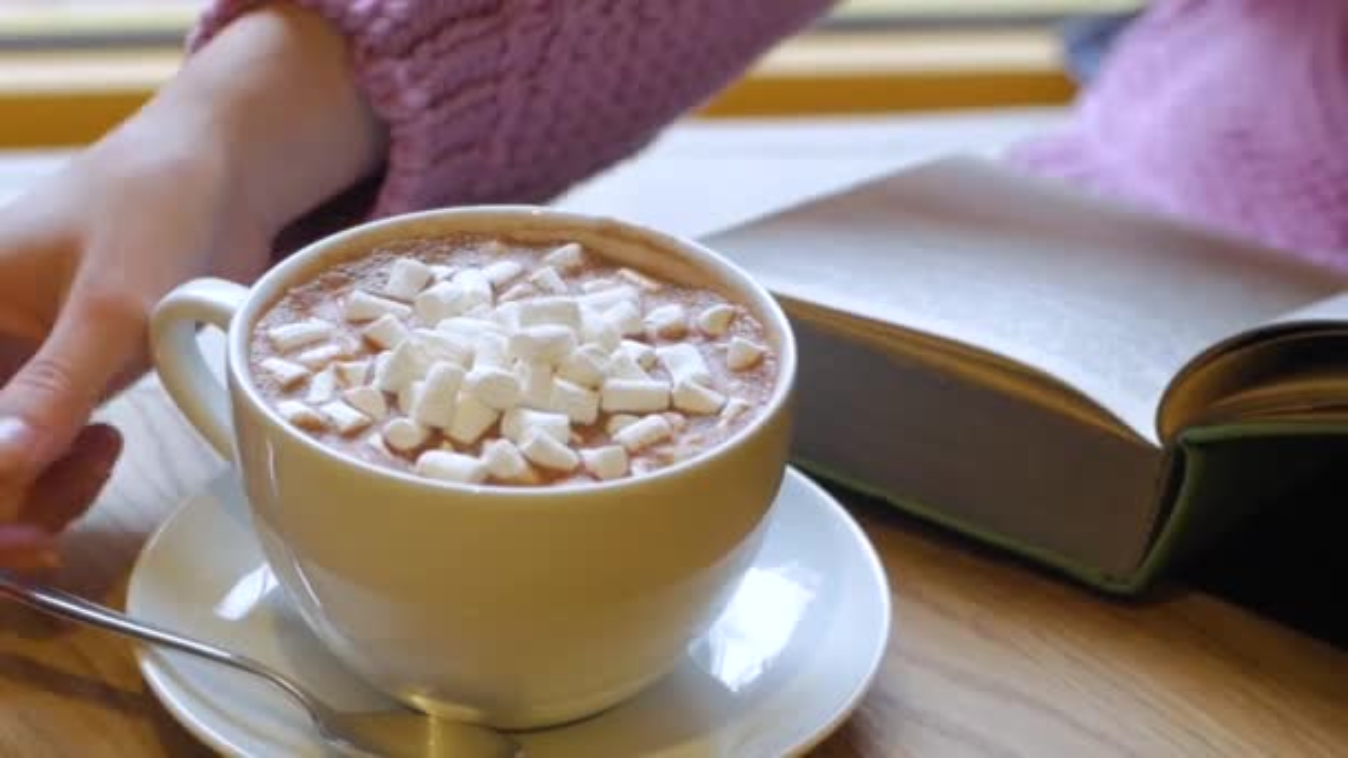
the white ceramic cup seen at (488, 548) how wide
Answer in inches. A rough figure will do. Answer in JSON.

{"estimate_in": 5}

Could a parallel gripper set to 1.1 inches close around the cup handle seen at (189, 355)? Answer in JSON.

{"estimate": true}

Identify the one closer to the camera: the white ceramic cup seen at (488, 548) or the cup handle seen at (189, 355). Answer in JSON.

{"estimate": "white ceramic cup"}

